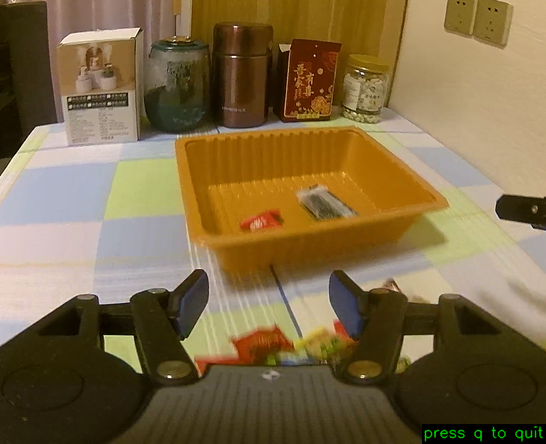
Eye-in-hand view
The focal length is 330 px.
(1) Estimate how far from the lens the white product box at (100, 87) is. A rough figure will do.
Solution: Relative to the camera, the white product box at (100, 87) sits at a depth of 17 inches.
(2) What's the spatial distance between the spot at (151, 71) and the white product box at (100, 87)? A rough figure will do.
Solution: The Euclidean distance from the spot at (151, 71) to the white product box at (100, 87) measures 4 inches.
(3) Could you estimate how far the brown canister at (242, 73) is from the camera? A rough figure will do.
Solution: The estimated depth of the brown canister at (242, 73) from the camera is 21 inches.
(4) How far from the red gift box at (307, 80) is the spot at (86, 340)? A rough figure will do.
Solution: The straight-line distance between the spot at (86, 340) and the red gift box at (307, 80) is 24 inches.
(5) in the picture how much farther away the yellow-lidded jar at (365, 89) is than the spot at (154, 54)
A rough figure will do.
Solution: How much farther the yellow-lidded jar at (365, 89) is than the spot at (154, 54) from the camera: 6 inches.
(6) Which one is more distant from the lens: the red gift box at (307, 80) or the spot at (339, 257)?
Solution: Of the red gift box at (307, 80) and the spot at (339, 257), the one with the larger depth is the red gift box at (307, 80).
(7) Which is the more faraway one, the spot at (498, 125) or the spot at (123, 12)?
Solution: Comparing how far the spot at (498, 125) and the spot at (123, 12) are from the camera, the farther is the spot at (123, 12).
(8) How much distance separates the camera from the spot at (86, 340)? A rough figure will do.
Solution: The spot at (86, 340) is at a depth of 3 inches.
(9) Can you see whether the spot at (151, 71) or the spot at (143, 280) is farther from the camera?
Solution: Comparing the spot at (143, 280) and the spot at (151, 71), the more distant object is the spot at (151, 71).
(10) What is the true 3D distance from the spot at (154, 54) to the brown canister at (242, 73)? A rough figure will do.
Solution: The actual distance between the spot at (154, 54) and the brown canister at (242, 73) is close to 6 inches.
